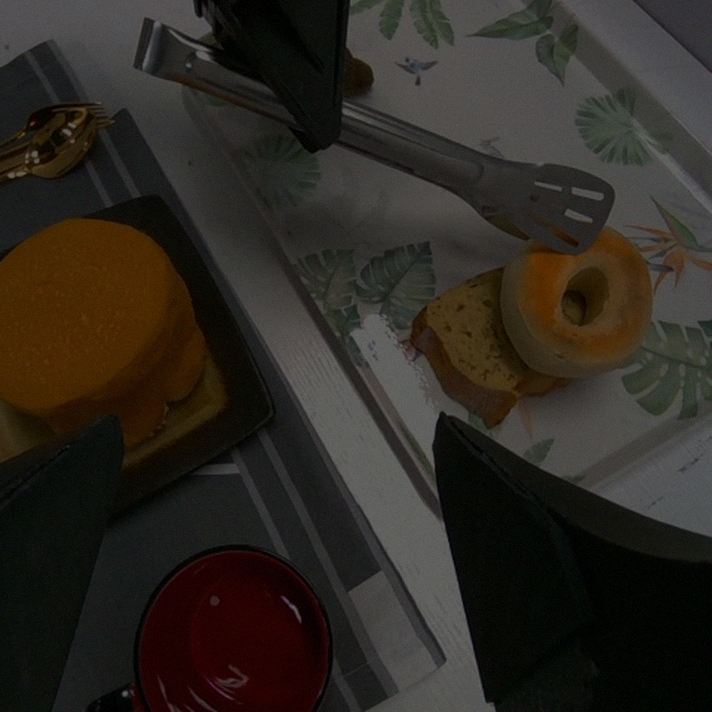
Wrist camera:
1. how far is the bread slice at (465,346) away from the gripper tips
about 237 millimeters
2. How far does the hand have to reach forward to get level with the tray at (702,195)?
about 279 millimeters
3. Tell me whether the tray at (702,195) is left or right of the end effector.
right
